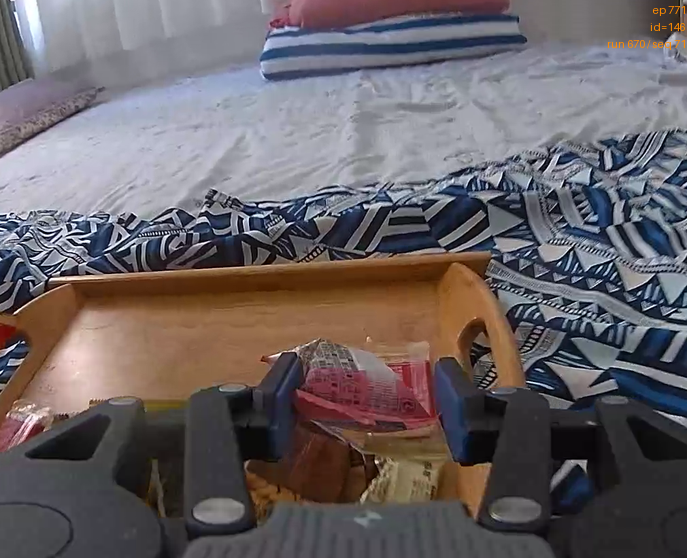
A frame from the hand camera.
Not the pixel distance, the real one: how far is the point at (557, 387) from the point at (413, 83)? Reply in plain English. Looks like 809 millimetres.
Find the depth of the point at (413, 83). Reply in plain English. Roughly 939 millimetres from the viewpoint.
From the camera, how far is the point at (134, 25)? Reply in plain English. 1433 millimetres from the camera.
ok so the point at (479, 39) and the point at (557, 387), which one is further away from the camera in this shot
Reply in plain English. The point at (479, 39), by depth.
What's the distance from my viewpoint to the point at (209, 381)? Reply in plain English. It's 315 millimetres away.
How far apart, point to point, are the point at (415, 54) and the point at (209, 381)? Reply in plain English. I get 1003 millimetres.
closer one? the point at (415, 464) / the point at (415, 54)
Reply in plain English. That's the point at (415, 464).
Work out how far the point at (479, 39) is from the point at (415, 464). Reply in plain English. Approximately 1116 millimetres.
